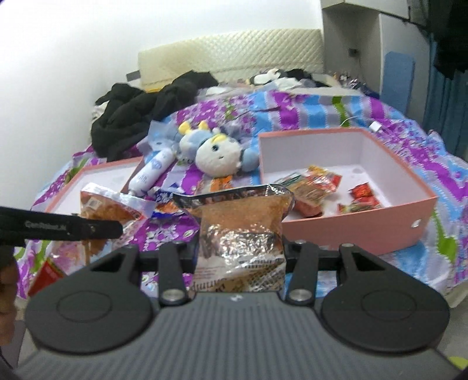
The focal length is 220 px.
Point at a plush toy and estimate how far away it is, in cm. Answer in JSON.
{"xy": [218, 155], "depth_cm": 56.5}
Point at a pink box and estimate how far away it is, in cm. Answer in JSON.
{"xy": [350, 152], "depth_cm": 56.7}
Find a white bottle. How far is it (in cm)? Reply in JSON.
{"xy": [143, 181], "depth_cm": 57.8}
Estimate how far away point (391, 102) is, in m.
1.46
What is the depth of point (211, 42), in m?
1.74
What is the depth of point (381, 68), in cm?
143.6
